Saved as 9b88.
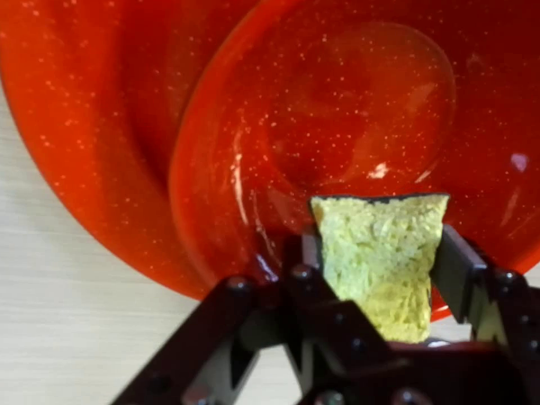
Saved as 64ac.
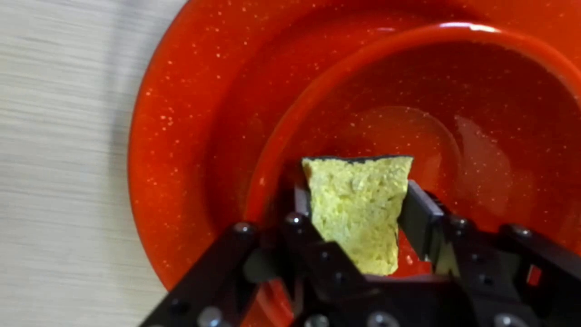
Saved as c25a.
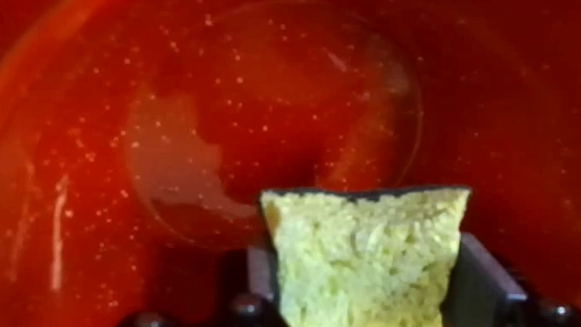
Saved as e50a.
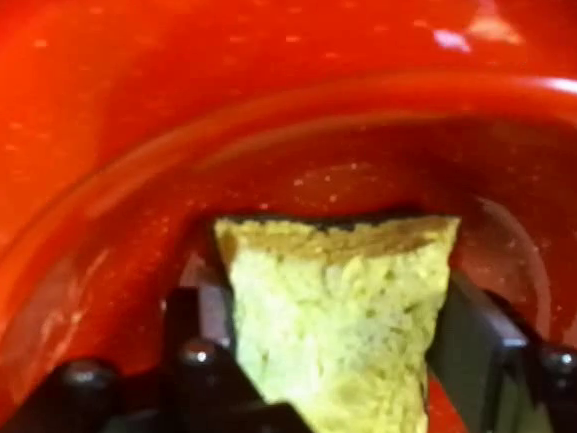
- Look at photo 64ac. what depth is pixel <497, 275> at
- 3.6 in
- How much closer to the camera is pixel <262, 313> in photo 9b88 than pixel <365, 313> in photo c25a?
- 1.5 in
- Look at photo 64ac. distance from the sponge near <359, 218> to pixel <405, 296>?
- 2.5 in
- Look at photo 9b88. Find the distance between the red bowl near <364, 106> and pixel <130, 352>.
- 8.3 in
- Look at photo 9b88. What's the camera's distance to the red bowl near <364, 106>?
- 7.2 in
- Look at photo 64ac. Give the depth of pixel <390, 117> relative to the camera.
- 7.3 in
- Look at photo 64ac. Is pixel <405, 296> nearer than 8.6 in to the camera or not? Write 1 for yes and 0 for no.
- 1
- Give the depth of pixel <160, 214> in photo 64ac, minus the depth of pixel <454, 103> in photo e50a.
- 1.4 in
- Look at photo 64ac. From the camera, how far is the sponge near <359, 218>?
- 6.1 in
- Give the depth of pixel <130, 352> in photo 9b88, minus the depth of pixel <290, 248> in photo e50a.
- 4.5 in
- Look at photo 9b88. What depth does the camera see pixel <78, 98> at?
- 6.3 in
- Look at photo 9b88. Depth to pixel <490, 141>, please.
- 7.1 in
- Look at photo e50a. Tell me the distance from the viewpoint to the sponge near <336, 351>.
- 6.3 in
